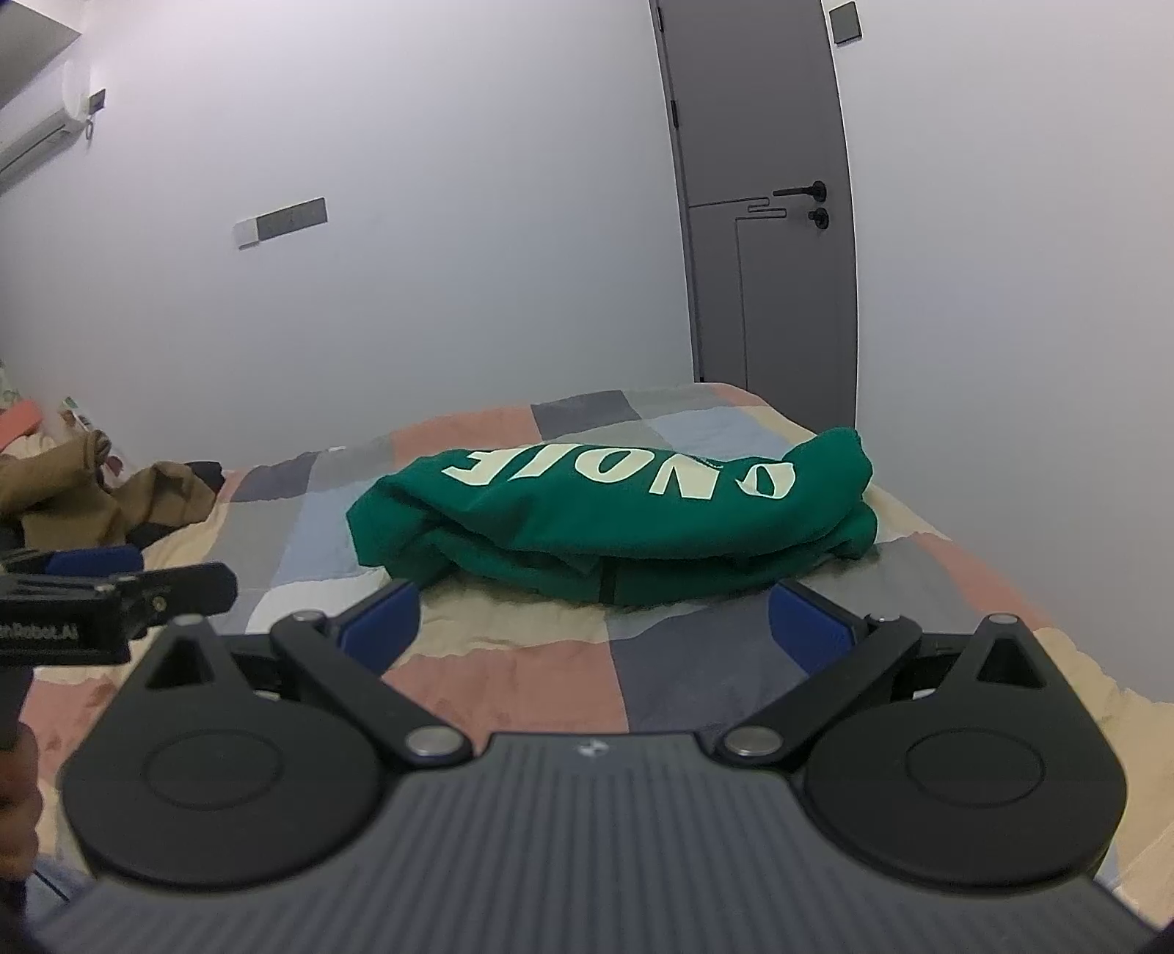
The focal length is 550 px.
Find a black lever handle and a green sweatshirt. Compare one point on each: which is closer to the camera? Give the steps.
Black lever handle: pixel (817, 190), depth ≈ 123.5 cm
Green sweatshirt: pixel (569, 521), depth ≈ 47.6 cm
Comparison: 47.6 < 123.5
Closer: green sweatshirt
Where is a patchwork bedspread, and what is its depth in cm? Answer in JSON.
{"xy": [495, 657], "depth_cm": 44.8}
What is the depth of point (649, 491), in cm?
48.6
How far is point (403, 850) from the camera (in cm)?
4.1
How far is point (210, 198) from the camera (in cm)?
148.8
